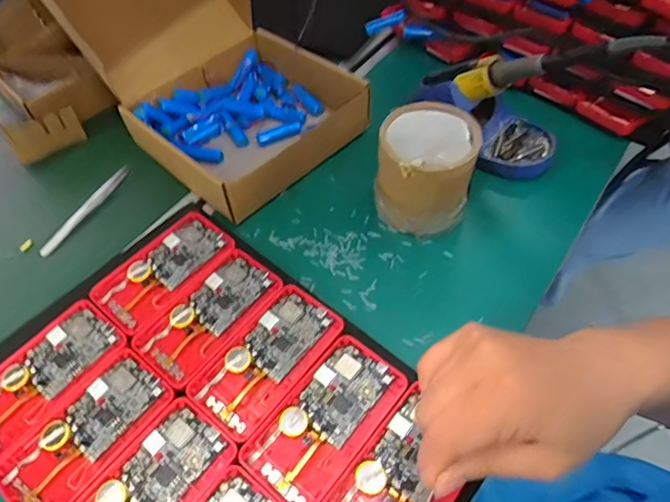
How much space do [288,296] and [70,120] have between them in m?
0.35

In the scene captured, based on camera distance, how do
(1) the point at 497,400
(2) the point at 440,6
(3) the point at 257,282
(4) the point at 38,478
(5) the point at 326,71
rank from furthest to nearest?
(2) the point at 440,6 > (5) the point at 326,71 > (3) the point at 257,282 > (4) the point at 38,478 > (1) the point at 497,400

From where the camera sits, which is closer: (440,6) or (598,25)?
(598,25)

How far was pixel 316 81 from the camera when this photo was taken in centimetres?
56.3

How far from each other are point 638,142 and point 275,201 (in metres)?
0.39

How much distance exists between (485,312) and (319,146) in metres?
0.24

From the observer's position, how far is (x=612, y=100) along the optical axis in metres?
0.53

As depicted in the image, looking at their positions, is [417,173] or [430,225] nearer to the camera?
[417,173]

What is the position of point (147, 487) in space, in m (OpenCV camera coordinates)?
(-0.126, 0.159, 0.313)

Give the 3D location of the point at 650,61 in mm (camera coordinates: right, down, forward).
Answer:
(297, -179, 477)

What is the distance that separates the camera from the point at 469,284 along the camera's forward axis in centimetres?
47.9

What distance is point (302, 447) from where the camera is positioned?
1.082 feet

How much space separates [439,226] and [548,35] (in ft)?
0.87

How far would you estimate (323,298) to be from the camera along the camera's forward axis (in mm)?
417

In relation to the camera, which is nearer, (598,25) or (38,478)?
(38,478)

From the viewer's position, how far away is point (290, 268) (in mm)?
434

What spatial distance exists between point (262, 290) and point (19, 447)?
0.689 ft

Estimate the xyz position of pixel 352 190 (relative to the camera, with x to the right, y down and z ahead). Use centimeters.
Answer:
(1.7, -6.2, 49.5)

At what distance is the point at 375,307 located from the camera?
413 mm

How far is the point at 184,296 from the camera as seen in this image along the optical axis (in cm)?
39.8

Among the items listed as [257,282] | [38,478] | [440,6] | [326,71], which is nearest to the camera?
[38,478]

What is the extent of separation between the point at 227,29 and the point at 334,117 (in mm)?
232

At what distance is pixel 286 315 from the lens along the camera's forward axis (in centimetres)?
38.9
